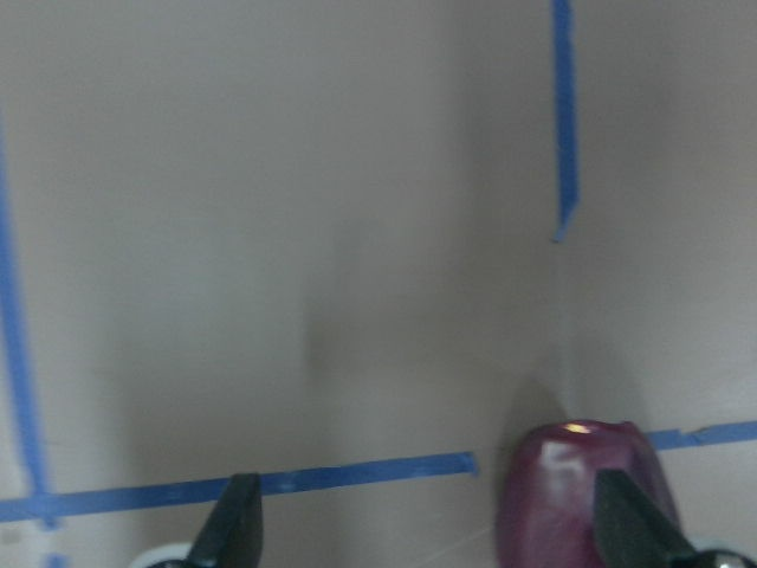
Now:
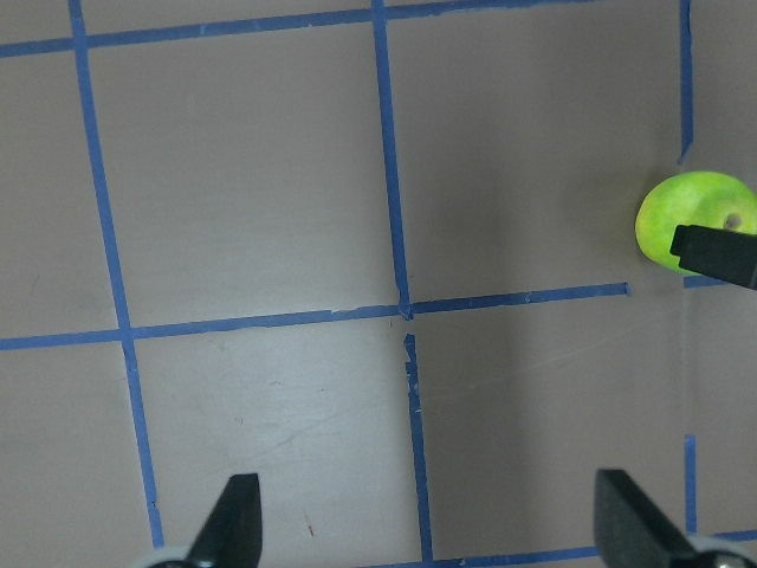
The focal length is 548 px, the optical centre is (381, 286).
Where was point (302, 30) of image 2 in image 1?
out of view
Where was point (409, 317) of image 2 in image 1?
[47, 519]
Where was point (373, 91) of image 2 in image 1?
out of view
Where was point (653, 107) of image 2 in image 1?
[512, 138]
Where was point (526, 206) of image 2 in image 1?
[282, 307]
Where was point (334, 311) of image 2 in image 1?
out of view
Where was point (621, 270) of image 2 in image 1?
[457, 426]
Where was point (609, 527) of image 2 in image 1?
on the gripper
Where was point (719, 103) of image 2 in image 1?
[624, 140]
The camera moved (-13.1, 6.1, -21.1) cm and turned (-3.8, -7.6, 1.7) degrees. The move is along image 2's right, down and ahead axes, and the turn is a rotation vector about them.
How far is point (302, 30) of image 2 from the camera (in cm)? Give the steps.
Same point in image 1: out of view, so can't triangulate
Depth ≈ 43.4 cm
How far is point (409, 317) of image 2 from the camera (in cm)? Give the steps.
Same point in image 1: (47, 519)
Lens distortion: small
With the camera's turn undone = (47, 519) rotated by (3.8, 7.6, -1.7) degrees = (152, 471)
Disparity in x = 152 - 409 = -257 px
Pixels from centre = 152 - 381 = -229 px
Depth = (focal length * move right - pixels from centre * move ahead) / disparity = (548 * (-13.1) - (-229) * (-21.1)) / (-257) = (-7178.8 - 4831.9) / (-257) = -12010.7 / (-257) = 46.7 cm
